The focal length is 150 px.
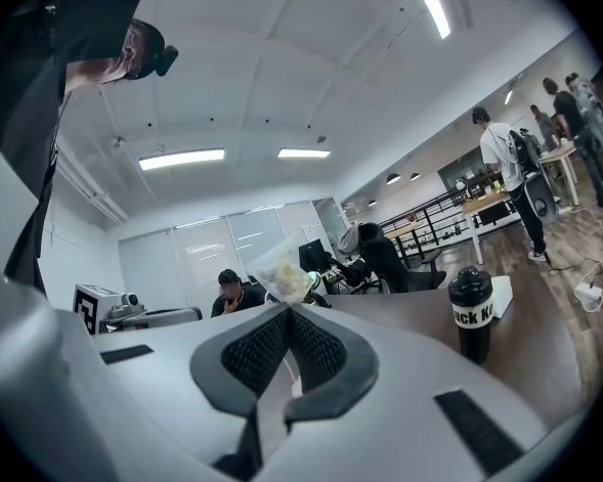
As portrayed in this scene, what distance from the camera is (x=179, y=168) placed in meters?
2.49

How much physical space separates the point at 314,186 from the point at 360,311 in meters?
4.10

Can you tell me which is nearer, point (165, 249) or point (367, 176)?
point (165, 249)

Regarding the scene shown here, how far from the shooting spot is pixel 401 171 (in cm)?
481.7

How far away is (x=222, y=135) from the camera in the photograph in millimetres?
2353

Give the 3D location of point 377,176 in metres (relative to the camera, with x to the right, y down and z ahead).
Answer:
(1.917, -1.585, 3.489)

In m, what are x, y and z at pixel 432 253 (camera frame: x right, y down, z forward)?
(1.121, 0.122, 1.118)

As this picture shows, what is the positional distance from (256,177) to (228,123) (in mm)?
1460

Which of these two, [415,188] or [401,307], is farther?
[415,188]

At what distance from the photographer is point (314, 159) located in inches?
168.29

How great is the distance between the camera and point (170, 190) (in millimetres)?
2472

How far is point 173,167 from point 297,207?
2.98 meters

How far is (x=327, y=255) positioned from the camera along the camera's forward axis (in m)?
2.39

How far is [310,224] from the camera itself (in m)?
3.87

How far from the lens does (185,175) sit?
2.68 metres

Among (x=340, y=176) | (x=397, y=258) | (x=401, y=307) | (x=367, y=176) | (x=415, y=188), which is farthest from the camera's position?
(x=415, y=188)

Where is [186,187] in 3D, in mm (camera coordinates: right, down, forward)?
(-2411, -1093, 2659)

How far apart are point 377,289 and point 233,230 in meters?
2.94

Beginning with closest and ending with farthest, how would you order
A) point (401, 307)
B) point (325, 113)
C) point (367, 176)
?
point (401, 307) < point (325, 113) < point (367, 176)

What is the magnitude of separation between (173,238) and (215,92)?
2.62m

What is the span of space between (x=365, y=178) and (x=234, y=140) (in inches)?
128.66

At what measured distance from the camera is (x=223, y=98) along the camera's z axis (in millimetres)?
1723
